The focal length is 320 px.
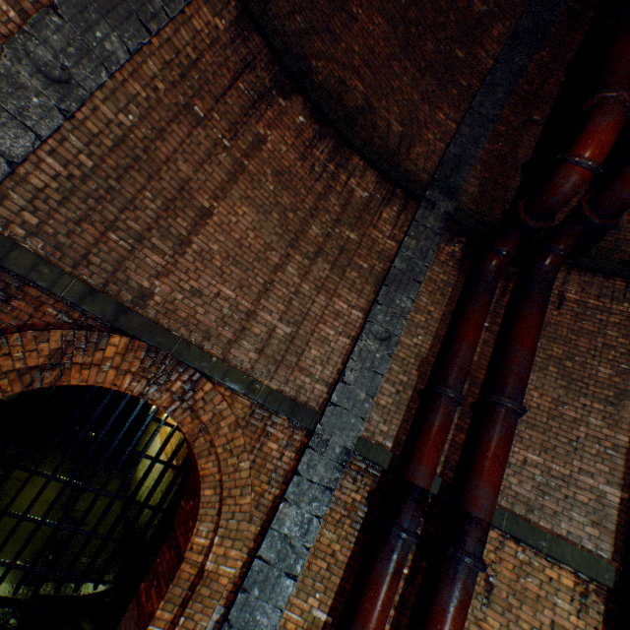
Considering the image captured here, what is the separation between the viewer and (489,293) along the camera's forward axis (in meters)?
5.49

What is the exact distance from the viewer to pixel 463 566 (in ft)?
13.2

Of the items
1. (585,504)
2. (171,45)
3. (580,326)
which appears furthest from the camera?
(580,326)

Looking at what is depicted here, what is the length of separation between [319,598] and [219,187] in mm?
6148

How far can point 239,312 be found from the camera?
4.91m

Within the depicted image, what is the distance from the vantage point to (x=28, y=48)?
3.11 meters

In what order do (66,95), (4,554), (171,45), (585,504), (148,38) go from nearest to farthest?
(66,95), (148,38), (171,45), (585,504), (4,554)

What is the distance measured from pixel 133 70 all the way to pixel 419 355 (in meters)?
5.90

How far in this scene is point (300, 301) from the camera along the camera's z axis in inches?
211

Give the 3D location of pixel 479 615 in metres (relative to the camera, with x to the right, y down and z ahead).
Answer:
(2.27, 4.14, 4.34)

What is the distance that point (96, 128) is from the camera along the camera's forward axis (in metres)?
3.77

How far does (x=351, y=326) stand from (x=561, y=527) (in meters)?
4.23

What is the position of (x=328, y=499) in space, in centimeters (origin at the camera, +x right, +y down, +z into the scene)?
(20, 272, 464)

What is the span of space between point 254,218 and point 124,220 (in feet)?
6.07

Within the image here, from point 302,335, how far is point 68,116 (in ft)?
13.1

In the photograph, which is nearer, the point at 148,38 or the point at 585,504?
the point at 148,38

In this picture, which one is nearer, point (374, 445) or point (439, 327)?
point (374, 445)

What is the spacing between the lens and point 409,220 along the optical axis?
21.0ft

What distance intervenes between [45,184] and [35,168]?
0.16 metres

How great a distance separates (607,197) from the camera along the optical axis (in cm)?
455

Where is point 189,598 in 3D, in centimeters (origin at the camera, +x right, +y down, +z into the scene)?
(-164, 372, 412)

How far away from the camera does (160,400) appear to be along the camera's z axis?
4.32 m
